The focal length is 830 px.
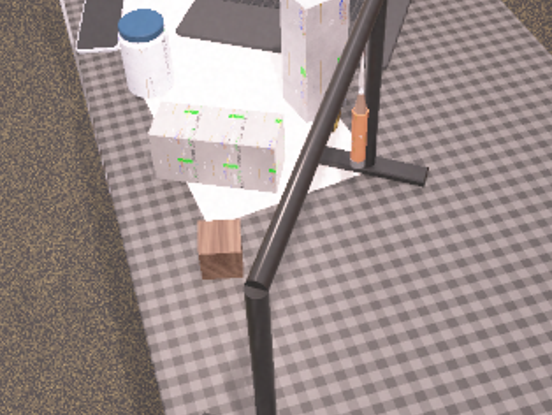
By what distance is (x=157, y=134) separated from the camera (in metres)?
1.093

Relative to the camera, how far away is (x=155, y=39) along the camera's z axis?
119.2 cm

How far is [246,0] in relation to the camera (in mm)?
1403

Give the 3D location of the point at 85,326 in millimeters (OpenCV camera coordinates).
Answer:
(-458, 285, 1994)

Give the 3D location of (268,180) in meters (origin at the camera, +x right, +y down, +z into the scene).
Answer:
(-0.011, -0.037, 1.120)

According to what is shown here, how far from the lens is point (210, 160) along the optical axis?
111.1 centimetres

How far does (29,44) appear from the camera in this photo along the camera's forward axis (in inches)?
106.44

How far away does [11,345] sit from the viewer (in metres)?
1.963

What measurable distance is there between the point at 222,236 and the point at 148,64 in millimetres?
332

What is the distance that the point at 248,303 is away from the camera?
2.228ft

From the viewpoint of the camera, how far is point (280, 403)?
94.4 cm

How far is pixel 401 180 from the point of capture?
1.139m

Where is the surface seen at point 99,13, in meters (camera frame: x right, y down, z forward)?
(-0.306, -0.337, 1.405)
